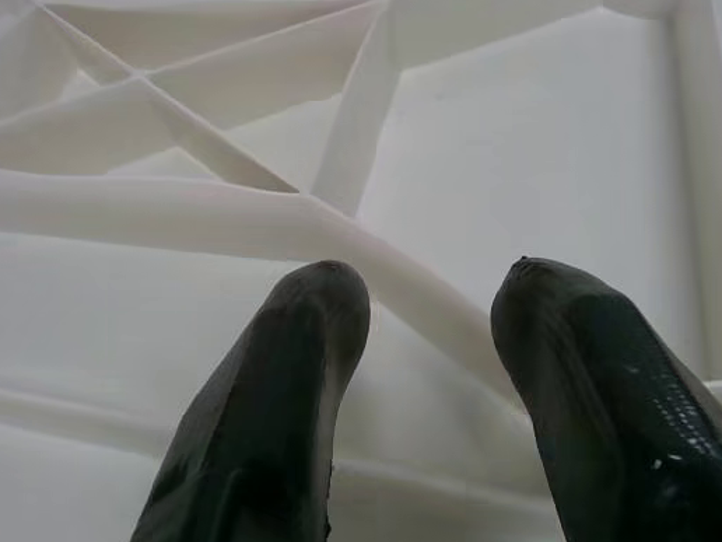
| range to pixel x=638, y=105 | 172mm |
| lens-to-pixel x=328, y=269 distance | 90mm |
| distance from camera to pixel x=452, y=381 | 125mm |
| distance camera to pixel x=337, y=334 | 84mm |
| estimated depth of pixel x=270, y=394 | 65mm |
